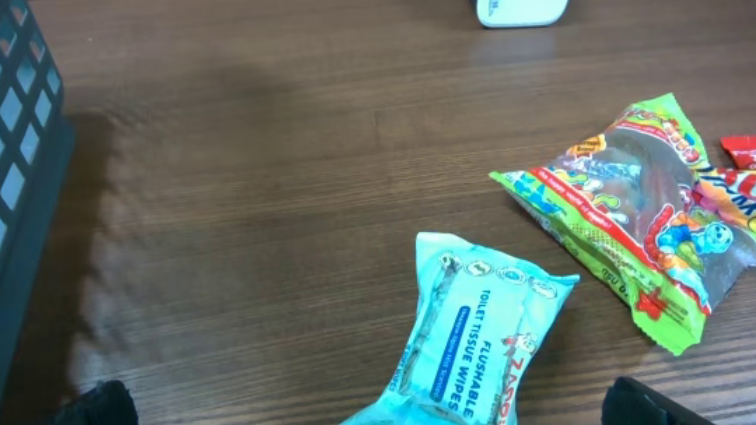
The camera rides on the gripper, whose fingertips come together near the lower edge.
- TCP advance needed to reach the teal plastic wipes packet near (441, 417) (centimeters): 5.5
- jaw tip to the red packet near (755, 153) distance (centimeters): 36.1
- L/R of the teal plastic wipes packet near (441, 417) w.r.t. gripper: right
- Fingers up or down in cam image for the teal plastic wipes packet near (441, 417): down
